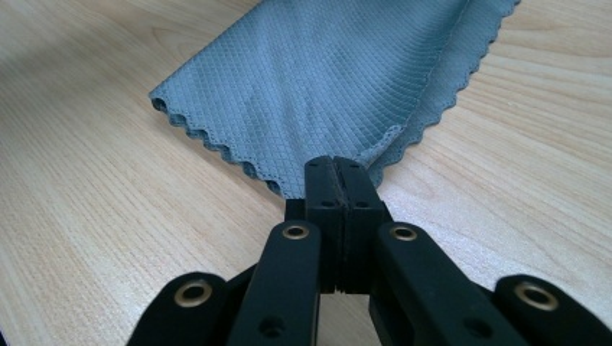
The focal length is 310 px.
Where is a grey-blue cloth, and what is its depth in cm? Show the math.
Position in the image: (328, 77)
Edge pixels: (152, 98), (453, 98)
Size in pixels = 453 - 152 = 301 px
True size ≈ 14.1 cm
Distance = focal length · true size / size in pixels = 310 · 14.1 / 301 = 14.5 cm
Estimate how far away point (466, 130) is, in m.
0.134
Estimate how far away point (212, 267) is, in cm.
11.3
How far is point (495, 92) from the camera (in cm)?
14.4
